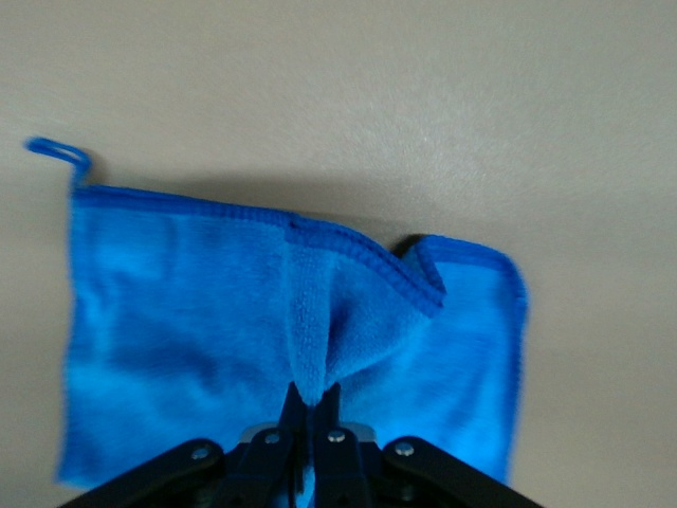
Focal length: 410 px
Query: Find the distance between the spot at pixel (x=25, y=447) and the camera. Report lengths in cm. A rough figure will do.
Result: It's 19 cm away.
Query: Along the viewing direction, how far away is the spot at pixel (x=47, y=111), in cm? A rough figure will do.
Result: Roughly 17 cm.
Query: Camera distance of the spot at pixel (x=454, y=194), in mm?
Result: The camera is 175 mm from the spot at pixel (x=454, y=194).
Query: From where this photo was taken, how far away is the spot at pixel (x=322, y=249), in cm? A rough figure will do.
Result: Somewhere near 15 cm.
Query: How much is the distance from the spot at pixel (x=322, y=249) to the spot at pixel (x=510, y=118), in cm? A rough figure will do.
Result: Straight line: 10 cm.
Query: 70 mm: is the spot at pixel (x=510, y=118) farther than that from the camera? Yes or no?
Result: yes
